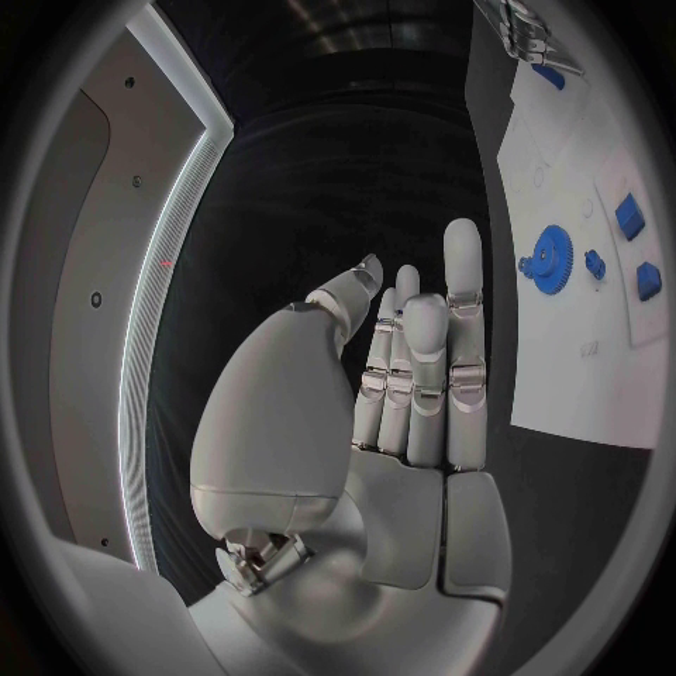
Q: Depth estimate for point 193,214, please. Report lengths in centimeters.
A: Maybe 107.3 cm.
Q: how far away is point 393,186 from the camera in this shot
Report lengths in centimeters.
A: It's 55.4 cm away.
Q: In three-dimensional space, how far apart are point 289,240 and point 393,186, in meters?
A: It comes to 0.399 m.
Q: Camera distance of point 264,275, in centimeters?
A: Depth: 68.0 cm.
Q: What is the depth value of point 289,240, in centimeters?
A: It's 66.2 cm away.
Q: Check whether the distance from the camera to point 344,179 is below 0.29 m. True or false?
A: false
